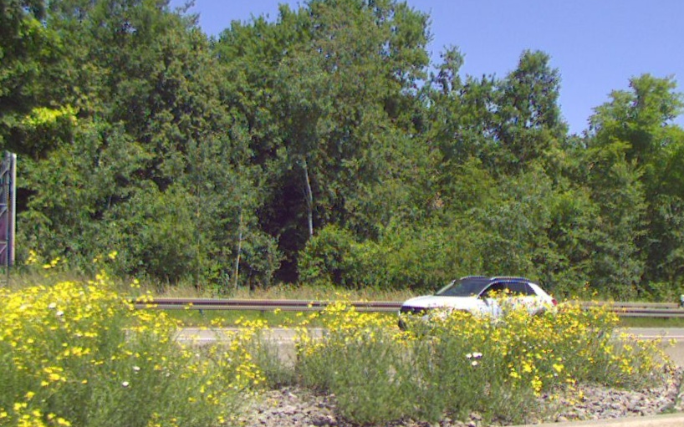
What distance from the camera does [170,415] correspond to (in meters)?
3.87

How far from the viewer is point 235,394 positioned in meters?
3.93

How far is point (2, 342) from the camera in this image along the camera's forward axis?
3256mm

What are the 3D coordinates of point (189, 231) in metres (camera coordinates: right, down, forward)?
(-6.78, 0.79, 36.08)

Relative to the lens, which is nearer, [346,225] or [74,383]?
[74,383]

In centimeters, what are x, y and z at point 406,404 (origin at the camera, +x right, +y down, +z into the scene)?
(38, 108, 480)

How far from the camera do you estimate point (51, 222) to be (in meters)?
35.0

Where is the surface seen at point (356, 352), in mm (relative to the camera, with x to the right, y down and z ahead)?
(82, 806, 4928)

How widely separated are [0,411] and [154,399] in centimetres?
93

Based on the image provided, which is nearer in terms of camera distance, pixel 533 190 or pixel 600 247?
pixel 533 190

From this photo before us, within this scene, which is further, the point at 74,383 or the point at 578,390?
the point at 578,390

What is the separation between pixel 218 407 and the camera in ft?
12.1

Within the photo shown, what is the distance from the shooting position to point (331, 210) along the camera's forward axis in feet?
138

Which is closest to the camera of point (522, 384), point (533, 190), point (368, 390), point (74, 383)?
point (74, 383)

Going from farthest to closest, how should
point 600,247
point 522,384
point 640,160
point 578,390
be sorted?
point 640,160 → point 600,247 → point 578,390 → point 522,384

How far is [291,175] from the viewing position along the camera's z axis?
44.0 metres

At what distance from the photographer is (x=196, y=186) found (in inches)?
1372

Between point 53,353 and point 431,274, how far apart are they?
31902 mm

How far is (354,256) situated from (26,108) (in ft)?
52.7

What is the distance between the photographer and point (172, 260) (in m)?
32.8

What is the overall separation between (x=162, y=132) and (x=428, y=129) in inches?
721

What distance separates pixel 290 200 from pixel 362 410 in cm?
3995

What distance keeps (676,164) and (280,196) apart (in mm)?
23792
